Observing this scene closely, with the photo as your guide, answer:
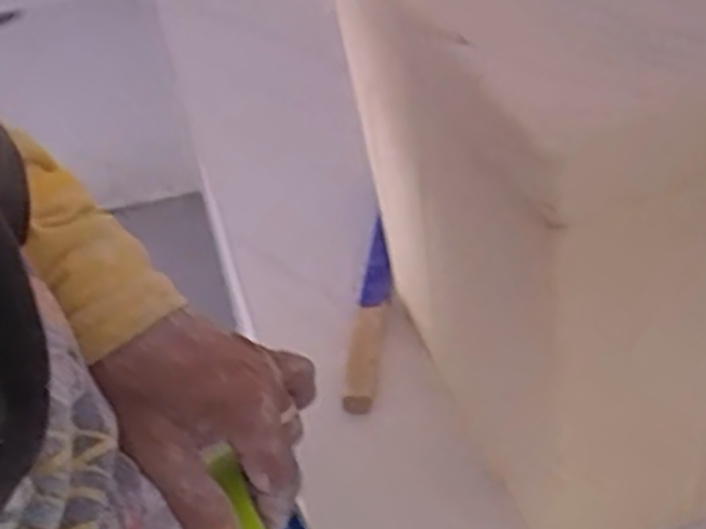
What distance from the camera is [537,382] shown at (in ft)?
1.623

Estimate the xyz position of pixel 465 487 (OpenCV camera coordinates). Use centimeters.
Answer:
(8.1, 16.3, 61.8)

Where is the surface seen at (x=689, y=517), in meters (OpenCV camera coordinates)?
(0.227, 0.171, 0.548)

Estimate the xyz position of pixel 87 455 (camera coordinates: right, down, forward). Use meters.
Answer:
(-0.096, 0.072, 0.341)

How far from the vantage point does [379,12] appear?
47.5 centimetres

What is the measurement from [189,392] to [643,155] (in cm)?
21.8

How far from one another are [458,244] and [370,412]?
0.772 feet

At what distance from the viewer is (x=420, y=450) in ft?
2.154

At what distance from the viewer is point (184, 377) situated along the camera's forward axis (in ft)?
1.301

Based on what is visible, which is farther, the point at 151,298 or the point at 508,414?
the point at 508,414

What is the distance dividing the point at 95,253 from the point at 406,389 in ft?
1.134

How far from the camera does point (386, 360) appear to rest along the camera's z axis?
0.730 meters

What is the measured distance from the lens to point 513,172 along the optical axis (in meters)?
0.353

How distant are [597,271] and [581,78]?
0.084 m

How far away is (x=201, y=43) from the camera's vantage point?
4.000ft

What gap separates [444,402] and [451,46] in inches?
14.24

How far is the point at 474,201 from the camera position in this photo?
423 mm

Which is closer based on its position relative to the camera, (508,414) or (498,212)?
(498,212)

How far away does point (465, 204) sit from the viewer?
443 mm

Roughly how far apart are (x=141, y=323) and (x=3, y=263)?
143mm
